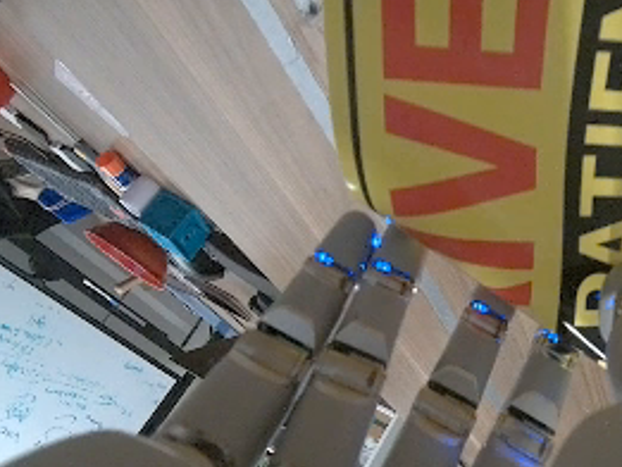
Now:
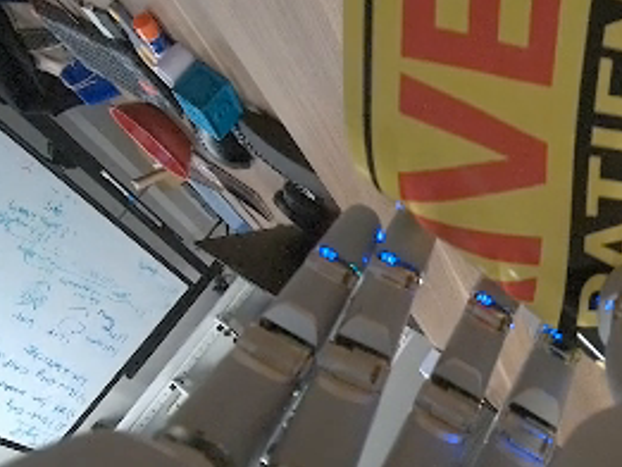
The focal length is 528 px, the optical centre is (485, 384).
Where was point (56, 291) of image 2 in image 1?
[41, 402]
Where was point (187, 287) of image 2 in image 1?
[174, 380]
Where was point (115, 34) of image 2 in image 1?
[83, 168]
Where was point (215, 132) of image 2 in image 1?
[183, 253]
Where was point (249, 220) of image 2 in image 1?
[228, 320]
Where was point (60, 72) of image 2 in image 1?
[37, 196]
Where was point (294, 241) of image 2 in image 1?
hidden
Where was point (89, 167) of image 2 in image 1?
[71, 278]
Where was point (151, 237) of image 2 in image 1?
[136, 336]
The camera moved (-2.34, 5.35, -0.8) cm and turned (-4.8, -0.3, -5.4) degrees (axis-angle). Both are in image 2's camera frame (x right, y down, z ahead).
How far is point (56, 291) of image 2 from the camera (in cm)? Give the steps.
In image 1: (41, 402)
Lens distortion: small, but non-square pixels can throw off triangulation
Depth by eye ≈ 166.5 cm
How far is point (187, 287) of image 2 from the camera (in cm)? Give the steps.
In image 1: (174, 380)
Lens distortion: small, but non-square pixels can throw off triangulation
Depth by eye ≈ 199.5 cm
